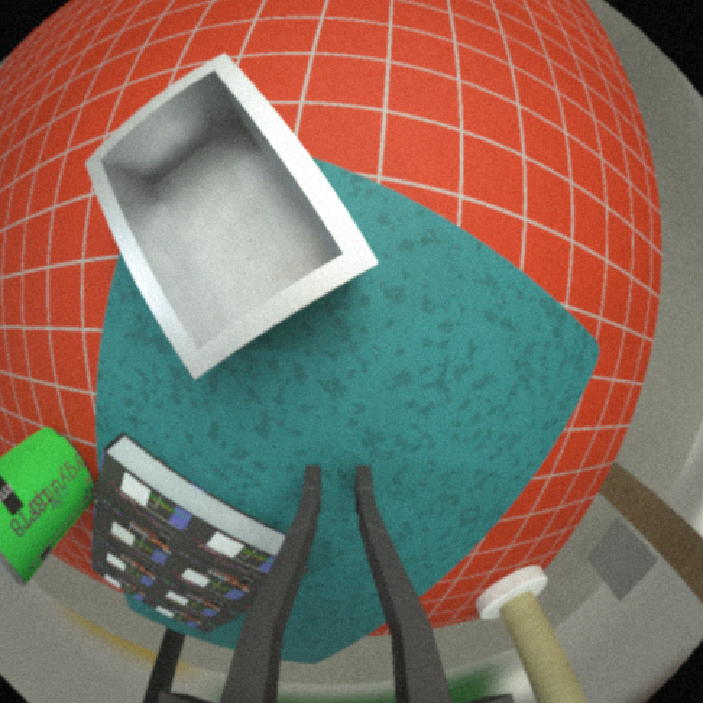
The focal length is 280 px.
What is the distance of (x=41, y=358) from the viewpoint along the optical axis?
112 millimetres

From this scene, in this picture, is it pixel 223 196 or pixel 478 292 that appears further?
pixel 478 292

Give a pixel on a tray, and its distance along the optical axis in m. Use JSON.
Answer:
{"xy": [222, 214], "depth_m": 0.108}

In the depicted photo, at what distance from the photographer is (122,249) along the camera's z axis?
6.8 cm

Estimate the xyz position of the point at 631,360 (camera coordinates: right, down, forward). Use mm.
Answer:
(235, 3, 154)

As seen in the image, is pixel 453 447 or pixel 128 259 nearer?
pixel 128 259

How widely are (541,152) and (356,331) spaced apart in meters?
0.161

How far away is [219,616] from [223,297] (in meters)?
0.270

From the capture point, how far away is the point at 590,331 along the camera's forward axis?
0.143m

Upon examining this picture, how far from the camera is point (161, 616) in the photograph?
7.46 inches

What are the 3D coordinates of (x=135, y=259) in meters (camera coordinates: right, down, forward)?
(-0.070, -0.031, 0.070)

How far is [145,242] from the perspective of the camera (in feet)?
0.244

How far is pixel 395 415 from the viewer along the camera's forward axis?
14.0cm

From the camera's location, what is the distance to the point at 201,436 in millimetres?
134

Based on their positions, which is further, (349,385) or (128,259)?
(349,385)

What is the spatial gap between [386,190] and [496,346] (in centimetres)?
9.5

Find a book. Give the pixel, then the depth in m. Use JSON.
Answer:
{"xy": [175, 540], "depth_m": 0.124}

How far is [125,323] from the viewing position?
11.6 centimetres

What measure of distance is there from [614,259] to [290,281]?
0.218 m
